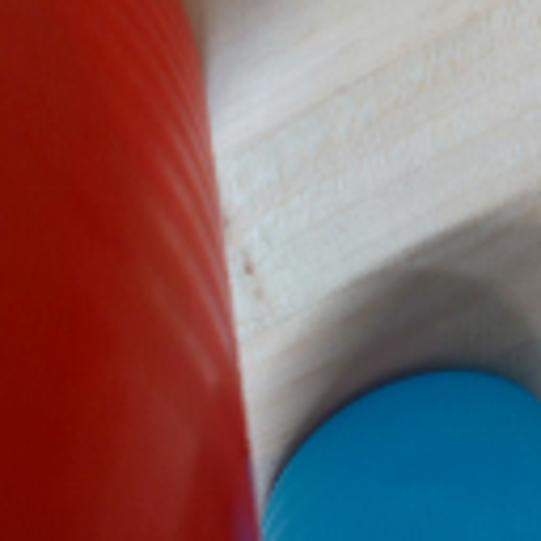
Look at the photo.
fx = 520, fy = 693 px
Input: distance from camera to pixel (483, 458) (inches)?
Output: 4.3 in
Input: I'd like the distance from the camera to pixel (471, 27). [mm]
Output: 85 mm
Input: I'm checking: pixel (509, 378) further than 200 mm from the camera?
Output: no
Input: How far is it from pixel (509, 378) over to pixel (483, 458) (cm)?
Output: 2.4 cm
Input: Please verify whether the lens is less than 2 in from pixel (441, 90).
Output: no
